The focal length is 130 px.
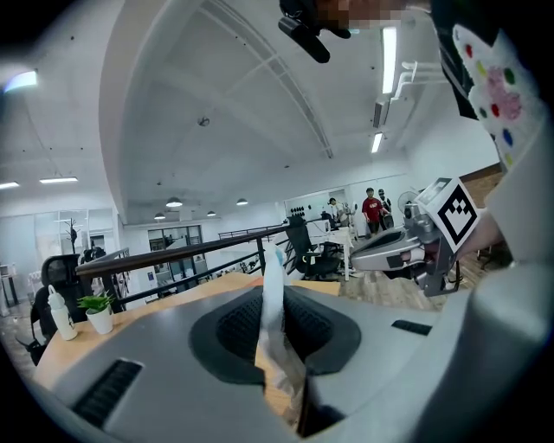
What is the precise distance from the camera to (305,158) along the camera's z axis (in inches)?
207.61

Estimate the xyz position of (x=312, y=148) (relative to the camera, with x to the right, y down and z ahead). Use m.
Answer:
(1.379, -2.765, 4.452)

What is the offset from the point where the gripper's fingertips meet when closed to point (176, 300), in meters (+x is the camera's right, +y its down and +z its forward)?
(-0.575, 0.397, 0.451)

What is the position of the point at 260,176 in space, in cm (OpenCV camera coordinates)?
(-74.3, -214.7, 606.5)

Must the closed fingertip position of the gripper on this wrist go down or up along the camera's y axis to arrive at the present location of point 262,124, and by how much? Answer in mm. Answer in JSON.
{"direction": "up", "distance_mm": 2583}

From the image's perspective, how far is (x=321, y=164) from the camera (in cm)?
527.1

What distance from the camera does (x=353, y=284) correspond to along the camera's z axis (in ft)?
5.873

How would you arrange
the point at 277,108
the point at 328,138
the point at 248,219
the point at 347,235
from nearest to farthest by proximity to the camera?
the point at 347,235 → the point at 277,108 → the point at 328,138 → the point at 248,219

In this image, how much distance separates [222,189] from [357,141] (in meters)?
6.344

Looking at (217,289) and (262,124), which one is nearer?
(217,289)

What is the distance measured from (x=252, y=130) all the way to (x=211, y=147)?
1363mm

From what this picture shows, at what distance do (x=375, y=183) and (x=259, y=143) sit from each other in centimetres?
466.6

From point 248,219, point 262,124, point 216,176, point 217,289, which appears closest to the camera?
point 217,289

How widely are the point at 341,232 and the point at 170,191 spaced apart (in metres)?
6.808

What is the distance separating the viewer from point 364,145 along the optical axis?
4239 millimetres

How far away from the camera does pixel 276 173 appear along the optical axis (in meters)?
5.897

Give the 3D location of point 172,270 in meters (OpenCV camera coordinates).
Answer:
(-6.148, 2.919, 6.264)

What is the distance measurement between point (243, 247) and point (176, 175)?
514.8cm

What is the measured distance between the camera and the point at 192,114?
2.038 metres

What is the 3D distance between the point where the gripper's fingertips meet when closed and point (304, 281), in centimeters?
66.4

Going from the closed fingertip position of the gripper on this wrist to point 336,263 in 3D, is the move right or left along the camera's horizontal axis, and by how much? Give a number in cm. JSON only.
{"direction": "right", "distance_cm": 83.4}

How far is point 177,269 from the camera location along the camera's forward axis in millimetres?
6524

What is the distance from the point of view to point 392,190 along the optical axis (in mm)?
4076

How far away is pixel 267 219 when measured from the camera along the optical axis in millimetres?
5840

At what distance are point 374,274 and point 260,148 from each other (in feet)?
15.060

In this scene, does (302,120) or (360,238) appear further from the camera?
(360,238)

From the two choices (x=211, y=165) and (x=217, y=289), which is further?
(x=211, y=165)
